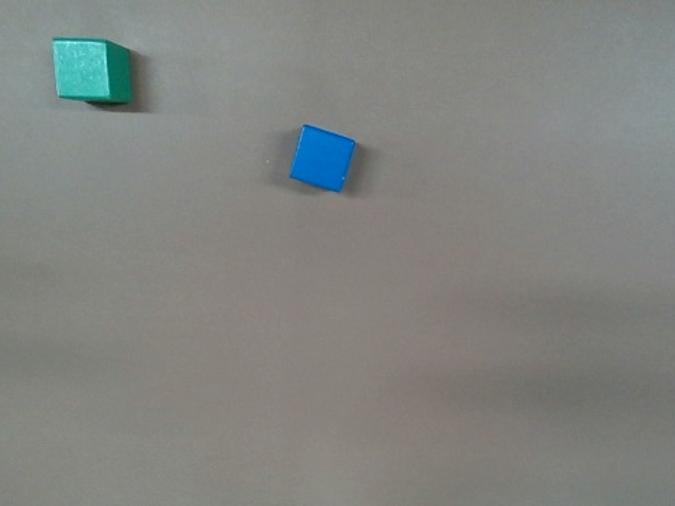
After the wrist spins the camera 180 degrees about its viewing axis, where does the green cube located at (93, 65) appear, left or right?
Right

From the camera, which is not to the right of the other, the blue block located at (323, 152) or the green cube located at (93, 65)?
The green cube

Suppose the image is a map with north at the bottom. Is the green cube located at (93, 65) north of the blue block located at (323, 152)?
No

